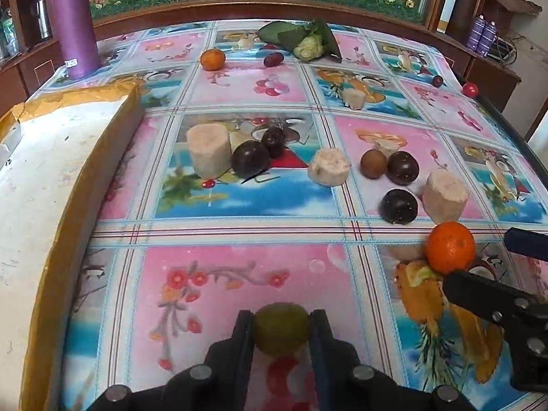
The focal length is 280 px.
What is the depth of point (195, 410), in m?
0.062
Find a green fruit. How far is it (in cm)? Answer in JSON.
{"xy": [282, 328], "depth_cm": 11.3}
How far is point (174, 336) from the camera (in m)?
0.132
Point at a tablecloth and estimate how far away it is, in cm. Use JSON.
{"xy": [210, 297], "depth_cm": 14.6}
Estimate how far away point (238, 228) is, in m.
0.173
